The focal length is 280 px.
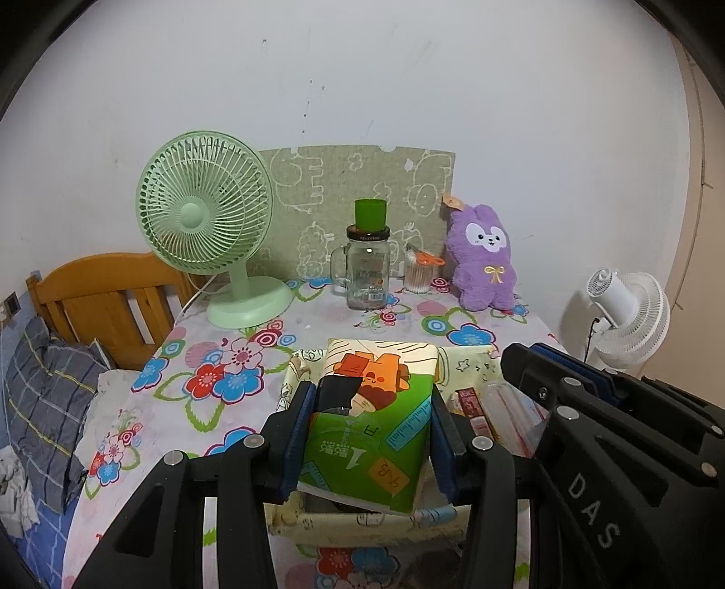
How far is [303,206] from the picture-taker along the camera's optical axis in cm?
51.8

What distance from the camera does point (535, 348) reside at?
0.390ft

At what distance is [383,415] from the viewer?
0.317 feet

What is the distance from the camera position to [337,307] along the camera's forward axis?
0.497 metres

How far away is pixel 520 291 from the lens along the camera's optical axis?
0.652 metres

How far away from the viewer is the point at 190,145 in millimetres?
249

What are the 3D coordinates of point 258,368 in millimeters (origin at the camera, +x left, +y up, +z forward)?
(148, -71, 362)

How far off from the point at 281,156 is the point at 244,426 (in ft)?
1.543

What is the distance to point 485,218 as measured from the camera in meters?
0.503

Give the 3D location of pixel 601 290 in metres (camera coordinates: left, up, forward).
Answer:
(-0.577, 0.064, 0.501)

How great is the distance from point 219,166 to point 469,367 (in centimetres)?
36.3

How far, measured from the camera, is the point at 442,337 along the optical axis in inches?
16.73

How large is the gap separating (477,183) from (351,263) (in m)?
0.329

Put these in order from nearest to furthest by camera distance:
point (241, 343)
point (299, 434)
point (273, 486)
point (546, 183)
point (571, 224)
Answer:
point (273, 486)
point (299, 434)
point (241, 343)
point (546, 183)
point (571, 224)

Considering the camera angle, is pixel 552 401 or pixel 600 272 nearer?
pixel 552 401

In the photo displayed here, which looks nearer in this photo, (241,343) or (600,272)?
(241,343)

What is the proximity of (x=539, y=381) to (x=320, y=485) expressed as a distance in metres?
0.089
